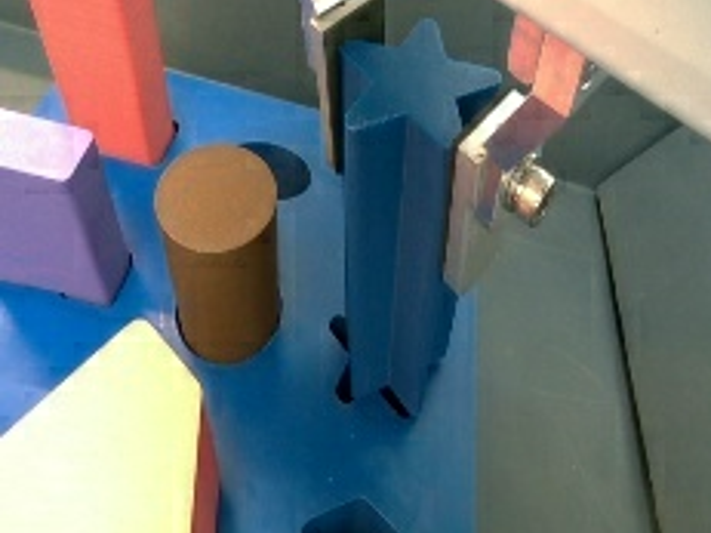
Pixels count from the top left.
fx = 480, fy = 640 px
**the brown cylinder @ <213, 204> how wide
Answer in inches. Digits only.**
1.4

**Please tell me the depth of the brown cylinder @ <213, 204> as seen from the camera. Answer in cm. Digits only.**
16.2

